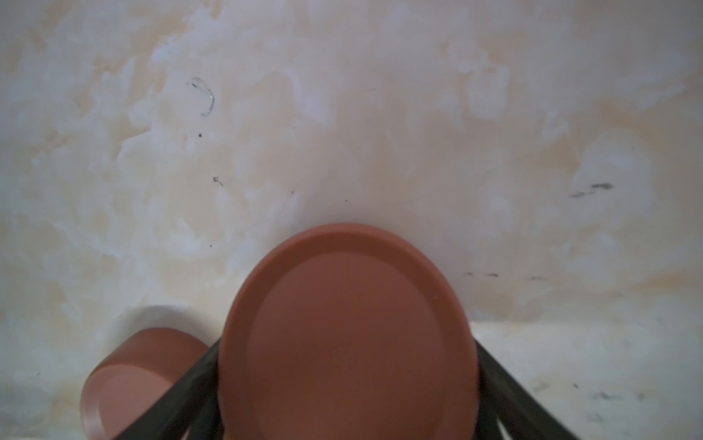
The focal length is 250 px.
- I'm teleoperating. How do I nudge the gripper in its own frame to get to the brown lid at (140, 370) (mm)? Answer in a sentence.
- From the current fingertip position, the brown lid at (140, 370) is reached by moving 96 mm to the left, 26 mm down and 8 mm forward.
